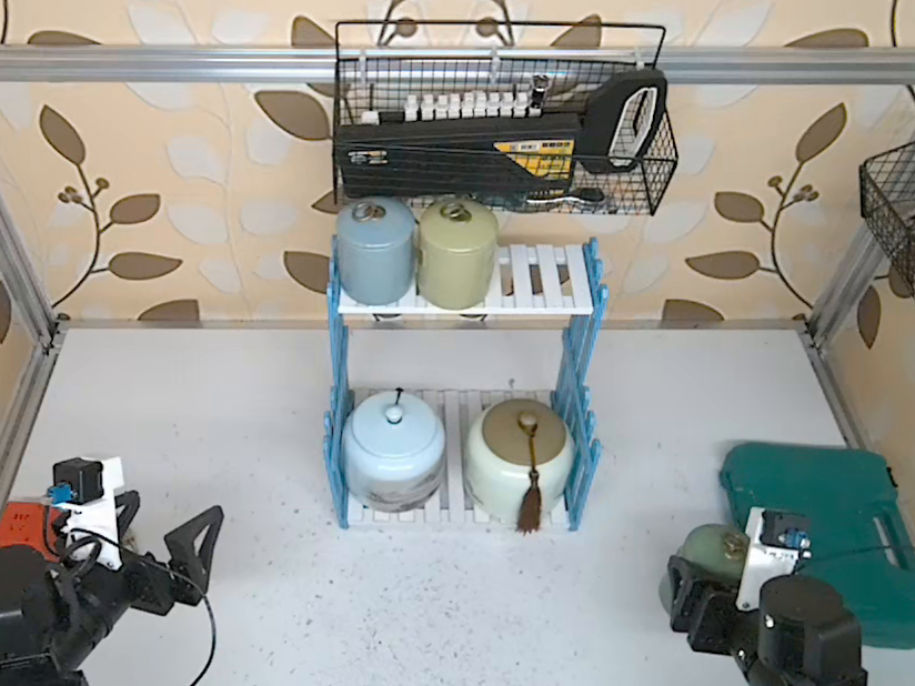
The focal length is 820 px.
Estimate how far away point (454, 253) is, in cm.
80.8
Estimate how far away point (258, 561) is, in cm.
99.2
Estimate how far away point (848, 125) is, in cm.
100.7
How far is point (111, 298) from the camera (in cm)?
122.5
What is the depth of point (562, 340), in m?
1.03
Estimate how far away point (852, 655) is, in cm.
59.7
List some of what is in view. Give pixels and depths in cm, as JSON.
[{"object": "blue cylindrical tea canister", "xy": [376, 235], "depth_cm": 81.2}, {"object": "cream jar with tassel", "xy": [518, 449], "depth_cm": 93.7}, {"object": "black yellow tool box", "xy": [490, 157], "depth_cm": 84.0}, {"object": "white bit row", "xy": [475, 104], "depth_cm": 84.4}]
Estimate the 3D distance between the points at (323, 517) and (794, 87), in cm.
76.7
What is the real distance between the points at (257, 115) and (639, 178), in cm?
46.4
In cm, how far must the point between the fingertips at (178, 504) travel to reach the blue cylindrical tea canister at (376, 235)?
32.4
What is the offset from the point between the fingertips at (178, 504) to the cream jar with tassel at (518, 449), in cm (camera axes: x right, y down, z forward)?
34.6, -4.3, 17.3
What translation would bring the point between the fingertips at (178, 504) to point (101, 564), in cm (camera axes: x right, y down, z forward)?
-3.8, 3.7, -9.7
